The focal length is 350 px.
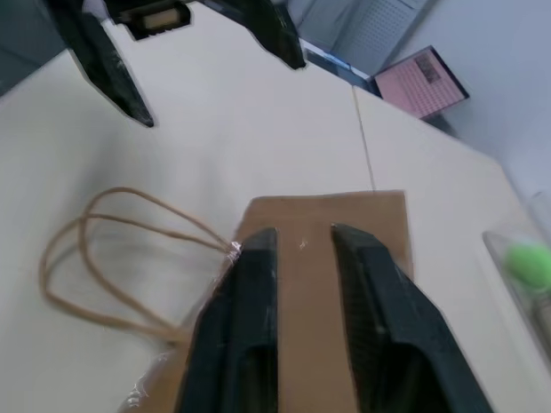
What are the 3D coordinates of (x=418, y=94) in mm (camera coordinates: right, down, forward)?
(419, -329, 1028)

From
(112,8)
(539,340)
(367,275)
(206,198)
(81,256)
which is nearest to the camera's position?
(367,275)

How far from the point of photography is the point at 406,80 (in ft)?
3.545

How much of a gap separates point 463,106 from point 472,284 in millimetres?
649

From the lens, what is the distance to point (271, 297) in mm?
65

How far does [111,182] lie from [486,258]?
19.32 inches

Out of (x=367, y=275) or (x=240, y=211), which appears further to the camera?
(x=240, y=211)

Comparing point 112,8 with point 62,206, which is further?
point 62,206

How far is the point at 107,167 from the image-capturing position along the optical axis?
27.5 centimetres

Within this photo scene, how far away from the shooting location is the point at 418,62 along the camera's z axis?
1.080 metres

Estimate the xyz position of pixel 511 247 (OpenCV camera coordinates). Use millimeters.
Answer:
(325, 56, 482)

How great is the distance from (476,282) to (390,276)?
0.449 meters

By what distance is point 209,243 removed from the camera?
0.273 metres

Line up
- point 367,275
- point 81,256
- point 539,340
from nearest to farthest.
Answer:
point 367,275 < point 81,256 < point 539,340

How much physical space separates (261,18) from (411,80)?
103.6 centimetres

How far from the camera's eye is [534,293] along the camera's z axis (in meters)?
0.429

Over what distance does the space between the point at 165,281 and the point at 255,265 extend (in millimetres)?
186

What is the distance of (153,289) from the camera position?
0.231 meters

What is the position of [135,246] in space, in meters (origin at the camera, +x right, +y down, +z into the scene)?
(-0.098, 0.028, 0.243)

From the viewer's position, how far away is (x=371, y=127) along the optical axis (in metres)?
0.597

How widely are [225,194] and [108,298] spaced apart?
0.450 ft

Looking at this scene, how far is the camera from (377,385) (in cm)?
6.5

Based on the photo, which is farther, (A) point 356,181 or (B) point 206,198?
(A) point 356,181
